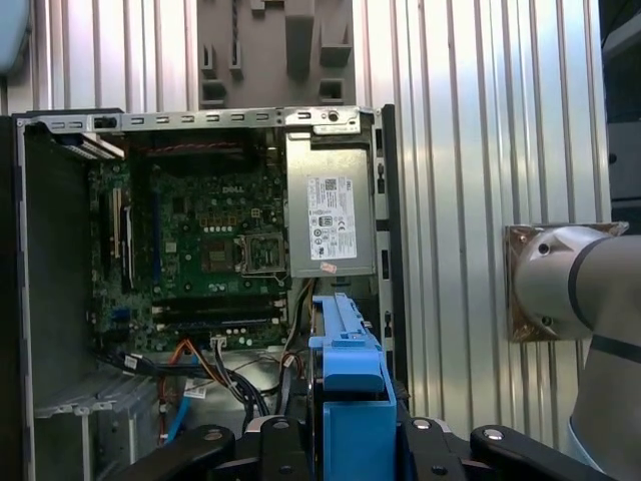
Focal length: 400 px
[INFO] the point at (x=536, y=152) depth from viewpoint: 22 inches
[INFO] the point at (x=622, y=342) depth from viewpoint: 15 inches
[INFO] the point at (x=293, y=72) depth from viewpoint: 21 inches
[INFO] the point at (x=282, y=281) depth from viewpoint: 20 inches
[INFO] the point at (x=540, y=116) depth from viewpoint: 22 inches
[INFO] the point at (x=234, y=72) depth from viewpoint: 20 inches
